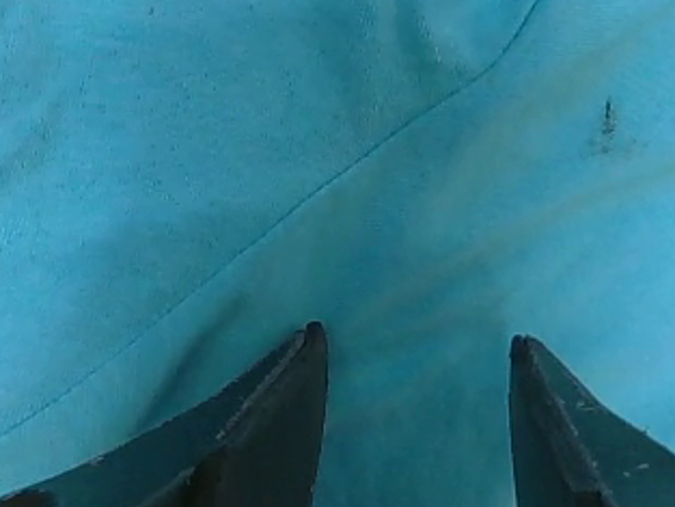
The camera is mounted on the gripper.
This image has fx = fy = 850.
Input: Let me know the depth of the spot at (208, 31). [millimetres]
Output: about 139 millimetres
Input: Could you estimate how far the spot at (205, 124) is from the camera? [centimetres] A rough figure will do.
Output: about 14 centimetres
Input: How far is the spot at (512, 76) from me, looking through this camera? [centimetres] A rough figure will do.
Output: about 15 centimetres
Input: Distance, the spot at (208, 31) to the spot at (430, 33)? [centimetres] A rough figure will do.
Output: about 4 centimetres
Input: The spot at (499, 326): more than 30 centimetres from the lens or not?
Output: no
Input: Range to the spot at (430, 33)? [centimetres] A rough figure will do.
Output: about 15 centimetres
